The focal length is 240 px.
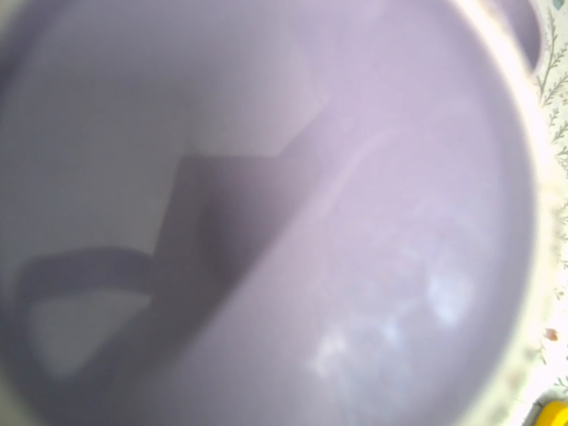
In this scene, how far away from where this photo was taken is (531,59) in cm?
14.3

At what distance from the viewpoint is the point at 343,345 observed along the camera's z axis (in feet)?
0.364

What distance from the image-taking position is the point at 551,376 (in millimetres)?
137

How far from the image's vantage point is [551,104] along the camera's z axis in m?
0.157

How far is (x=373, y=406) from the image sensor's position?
0.279 feet

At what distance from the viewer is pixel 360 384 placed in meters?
0.088

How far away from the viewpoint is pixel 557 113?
15.7 centimetres

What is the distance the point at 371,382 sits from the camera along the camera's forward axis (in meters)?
0.089

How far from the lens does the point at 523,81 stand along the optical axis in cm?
15.1
